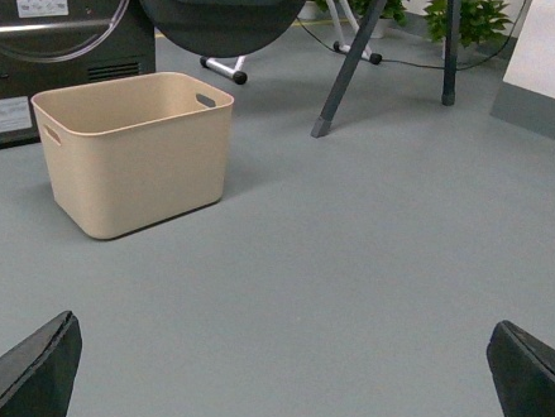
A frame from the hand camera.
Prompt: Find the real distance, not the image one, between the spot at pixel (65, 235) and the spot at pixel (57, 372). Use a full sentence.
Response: The distance from the spot at pixel (65, 235) to the spot at pixel (57, 372) is 101.5 centimetres.

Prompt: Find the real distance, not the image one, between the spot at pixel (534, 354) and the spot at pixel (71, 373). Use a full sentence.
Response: The distance from the spot at pixel (534, 354) to the spot at pixel (71, 373) is 8.5 centimetres.

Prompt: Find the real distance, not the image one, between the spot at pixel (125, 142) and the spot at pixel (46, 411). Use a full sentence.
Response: The distance from the spot at pixel (125, 142) to the spot at pixel (46, 411) is 91.2 centimetres.

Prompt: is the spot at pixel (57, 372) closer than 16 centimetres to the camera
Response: yes

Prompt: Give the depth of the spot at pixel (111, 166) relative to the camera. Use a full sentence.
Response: The distance between the lens and the spot at pixel (111, 166) is 94.5 centimetres.

